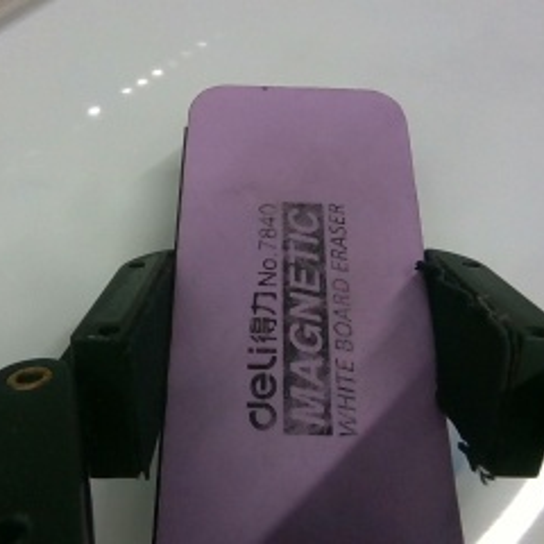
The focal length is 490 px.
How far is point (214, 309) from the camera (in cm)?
8.6
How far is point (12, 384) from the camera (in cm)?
6.3
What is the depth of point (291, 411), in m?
0.079
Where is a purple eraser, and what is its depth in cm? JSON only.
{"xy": [307, 459], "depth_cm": 7.7}
